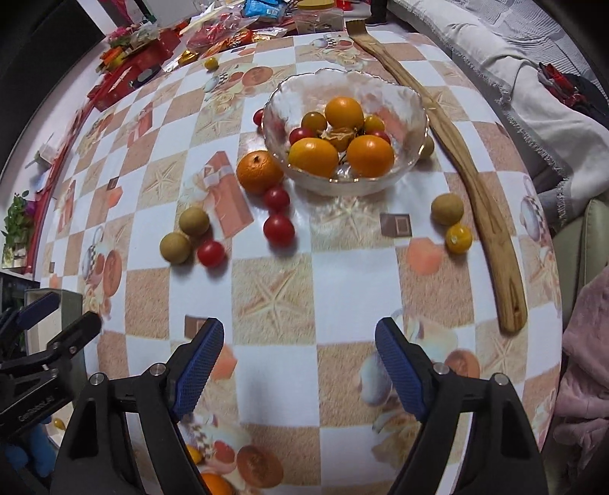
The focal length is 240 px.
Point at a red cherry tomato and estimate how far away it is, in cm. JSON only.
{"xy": [278, 229], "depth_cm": 16.0}
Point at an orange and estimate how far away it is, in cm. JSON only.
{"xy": [371, 157], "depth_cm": 14.8}
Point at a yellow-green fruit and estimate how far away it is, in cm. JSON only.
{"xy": [193, 222], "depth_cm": 17.0}
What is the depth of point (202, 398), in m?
0.16
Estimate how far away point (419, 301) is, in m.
0.15
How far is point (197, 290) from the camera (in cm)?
17.9
